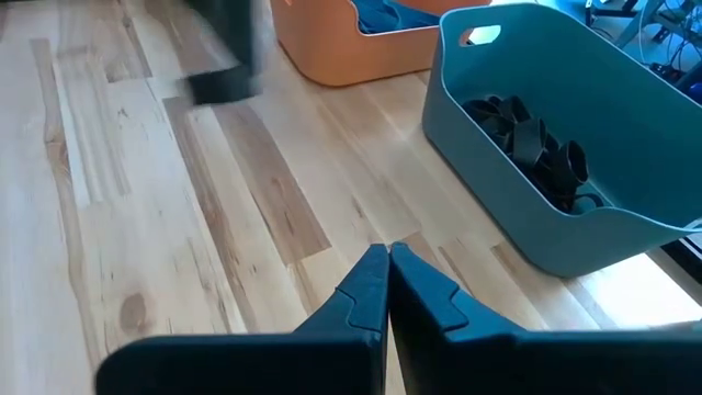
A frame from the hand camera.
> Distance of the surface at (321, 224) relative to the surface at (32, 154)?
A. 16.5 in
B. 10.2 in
B
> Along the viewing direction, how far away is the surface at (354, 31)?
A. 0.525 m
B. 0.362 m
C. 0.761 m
B
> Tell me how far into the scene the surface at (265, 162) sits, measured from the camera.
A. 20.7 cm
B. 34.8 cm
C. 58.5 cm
B
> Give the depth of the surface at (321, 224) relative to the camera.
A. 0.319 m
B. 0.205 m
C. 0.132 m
A
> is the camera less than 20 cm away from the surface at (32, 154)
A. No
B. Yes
A
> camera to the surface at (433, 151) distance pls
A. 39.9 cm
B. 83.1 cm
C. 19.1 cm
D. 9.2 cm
A
